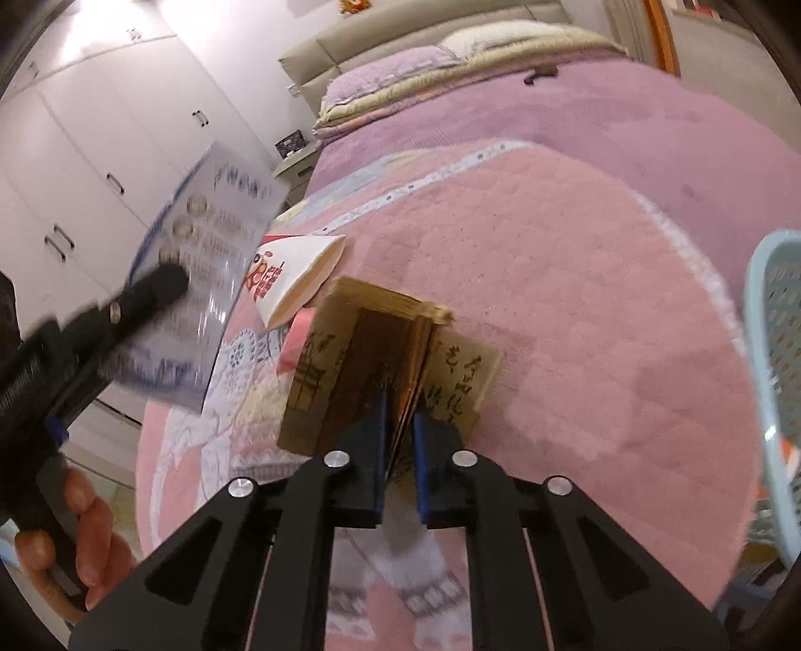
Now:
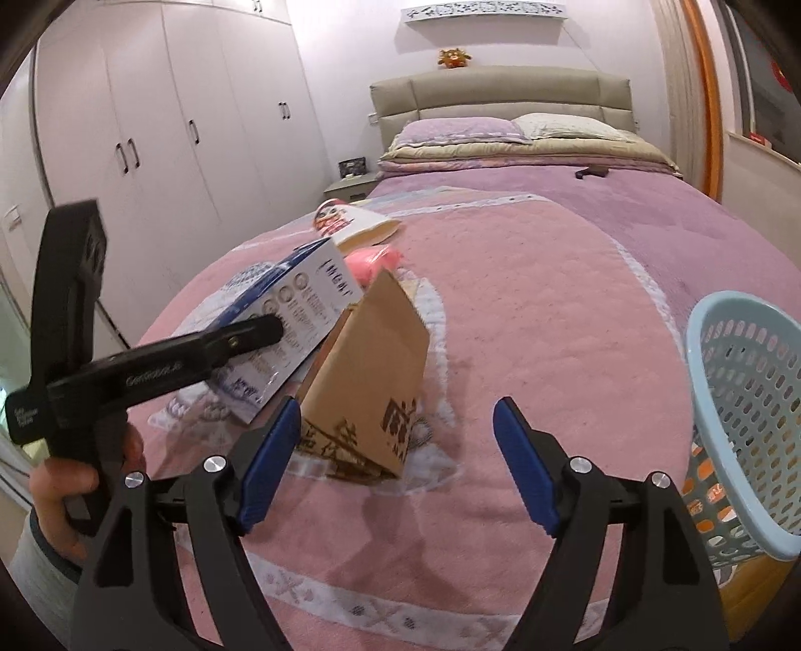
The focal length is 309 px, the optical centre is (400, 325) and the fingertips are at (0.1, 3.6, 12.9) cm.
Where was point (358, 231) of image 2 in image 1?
[293, 281]
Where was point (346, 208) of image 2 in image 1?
[272, 247]
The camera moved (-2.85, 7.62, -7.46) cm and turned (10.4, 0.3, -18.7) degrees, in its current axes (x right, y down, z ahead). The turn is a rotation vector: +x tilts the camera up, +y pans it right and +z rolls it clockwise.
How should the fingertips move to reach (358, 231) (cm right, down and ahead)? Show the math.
In image 1: (293, 281)
Lens distortion: small
Corrected for the turn = (293, 281) rotated by (-10.4, -0.3, 18.7) degrees = (304, 305)
Shift in y = 305 - 231 = 74 px
Pixels from centre = 305 - 325 = -20 px
Depth = (focal length * move down - pixels from centre * move ahead) / shift = (309 * 7.62 - (-20) * (-7.46)) / 74 = (2354.58 - 149.2) / 74 = 2205.38 / 74 = 29.8 cm
Right of the camera ≈ -4.2 cm
Down from the camera ≈ -9.5 cm
Offset = (right, down, depth) - fingertips = (-4.2, -9.5, 29.8) - (0.1, 3.6, 12.9) = (-4.3, -13.1, 16.9) cm
Is that point where the fingertips would close? no
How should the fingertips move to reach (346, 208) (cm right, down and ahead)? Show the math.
In image 1: (272, 247)
Lens distortion: small
Corrected for the turn = (272, 247) rotated by (-10.4, -0.3, 18.7) degrees = (297, 268)
Shift in y = 268 - 208 = 60 px
Pixels from centre = 268 - 325 = -57 px
Depth = (focal length * move down - pixels from centre * move ahead) / shift = (309 * 7.62 - (-57) * (-7.46)) / 60 = (2354.58 - 425.22) / 60 = 1929.36 / 60 = 32.2 cm
Right of the camera ≈ -5.9 cm
Down from the camera ≈ -13.1 cm
Offset = (right, down, depth) - fingertips = (-5.9, -13.1, 32.2) - (0.1, 3.6, 12.9) = (-6.0, -16.7, 19.3) cm
Is that point where the fingertips would close? no
